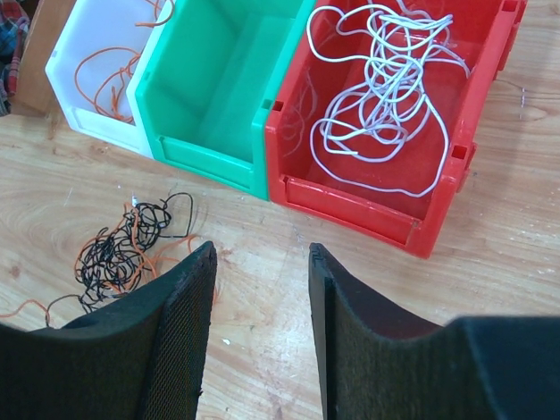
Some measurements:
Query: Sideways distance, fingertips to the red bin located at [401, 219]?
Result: right: 82 mm
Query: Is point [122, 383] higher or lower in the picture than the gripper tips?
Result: lower
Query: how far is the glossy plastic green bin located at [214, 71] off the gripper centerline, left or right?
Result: left: 55 mm
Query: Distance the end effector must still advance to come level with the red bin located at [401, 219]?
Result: approx. 66 mm
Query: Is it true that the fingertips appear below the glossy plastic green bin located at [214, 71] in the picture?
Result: yes
